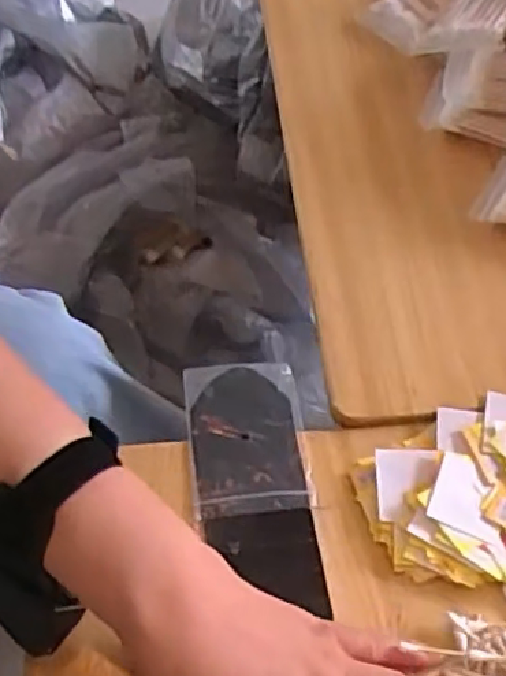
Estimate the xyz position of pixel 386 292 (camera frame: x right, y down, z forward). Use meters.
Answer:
(0.087, -0.029, 0.533)

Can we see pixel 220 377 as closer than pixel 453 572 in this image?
No

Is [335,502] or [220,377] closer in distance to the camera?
[335,502]

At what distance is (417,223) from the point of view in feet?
1.86

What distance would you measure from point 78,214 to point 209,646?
29.97 inches

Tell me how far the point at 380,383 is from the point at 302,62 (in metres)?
0.33

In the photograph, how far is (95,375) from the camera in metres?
0.54

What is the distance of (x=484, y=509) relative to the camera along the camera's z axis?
0.42 m

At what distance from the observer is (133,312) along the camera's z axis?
104.0 centimetres

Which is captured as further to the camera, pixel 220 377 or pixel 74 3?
pixel 74 3

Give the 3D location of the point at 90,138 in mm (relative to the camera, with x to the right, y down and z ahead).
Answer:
(-247, -301, 1266)

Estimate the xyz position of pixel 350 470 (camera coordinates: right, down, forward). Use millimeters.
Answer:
(55, 75, 454)

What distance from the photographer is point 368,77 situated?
666 millimetres

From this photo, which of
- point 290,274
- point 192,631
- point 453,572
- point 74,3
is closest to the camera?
point 192,631

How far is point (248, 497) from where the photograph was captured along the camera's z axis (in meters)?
0.44

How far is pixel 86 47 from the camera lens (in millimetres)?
1444

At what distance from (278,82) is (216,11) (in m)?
0.64

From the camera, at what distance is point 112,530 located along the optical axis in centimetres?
34.4

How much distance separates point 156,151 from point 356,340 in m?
0.75

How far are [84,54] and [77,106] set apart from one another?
0.536 ft

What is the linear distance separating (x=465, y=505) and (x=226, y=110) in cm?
97.0

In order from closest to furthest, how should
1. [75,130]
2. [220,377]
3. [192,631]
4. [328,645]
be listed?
[192,631] < [328,645] < [220,377] < [75,130]

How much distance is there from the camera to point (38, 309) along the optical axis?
1.738 feet
